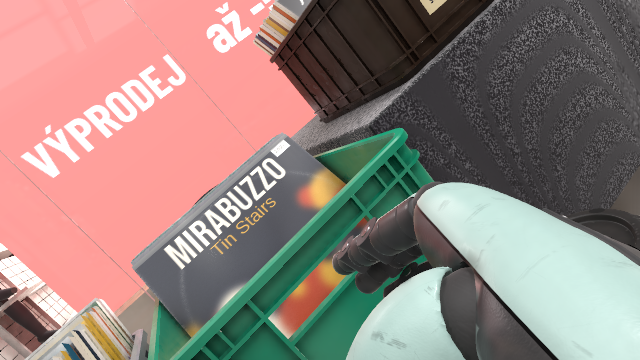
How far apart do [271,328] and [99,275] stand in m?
3.14

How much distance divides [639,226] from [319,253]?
9.69 inches

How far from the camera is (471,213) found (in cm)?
9.9

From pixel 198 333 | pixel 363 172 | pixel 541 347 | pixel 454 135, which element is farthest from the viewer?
pixel 454 135

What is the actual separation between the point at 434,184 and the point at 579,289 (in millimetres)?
78

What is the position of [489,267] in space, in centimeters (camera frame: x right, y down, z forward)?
(3.4, 1.7, 7.9)

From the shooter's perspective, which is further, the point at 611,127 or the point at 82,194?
the point at 82,194

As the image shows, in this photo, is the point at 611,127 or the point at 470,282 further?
the point at 611,127

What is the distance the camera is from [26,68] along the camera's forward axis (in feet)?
9.51

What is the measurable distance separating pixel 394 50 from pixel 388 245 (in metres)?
0.58

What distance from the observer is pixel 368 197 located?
408 mm

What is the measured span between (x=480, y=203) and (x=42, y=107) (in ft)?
11.64

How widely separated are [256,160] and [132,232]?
2.82 metres

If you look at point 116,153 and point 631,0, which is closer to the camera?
point 631,0

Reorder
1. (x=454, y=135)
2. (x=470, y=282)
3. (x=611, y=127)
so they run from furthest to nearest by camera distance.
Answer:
(x=611, y=127)
(x=454, y=135)
(x=470, y=282)

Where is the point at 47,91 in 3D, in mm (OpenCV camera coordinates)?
(-2019, -656, 2938)

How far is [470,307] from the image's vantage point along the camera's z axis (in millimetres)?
80

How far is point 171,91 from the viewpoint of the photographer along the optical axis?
10.666 ft

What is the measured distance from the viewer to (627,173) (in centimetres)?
81.7

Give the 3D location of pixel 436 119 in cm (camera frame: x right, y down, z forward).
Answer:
(19.4, -10.1, 66.2)

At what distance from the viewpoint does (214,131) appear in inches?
132.14

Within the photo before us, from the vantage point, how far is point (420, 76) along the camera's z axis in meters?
0.66

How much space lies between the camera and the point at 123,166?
121.69 inches
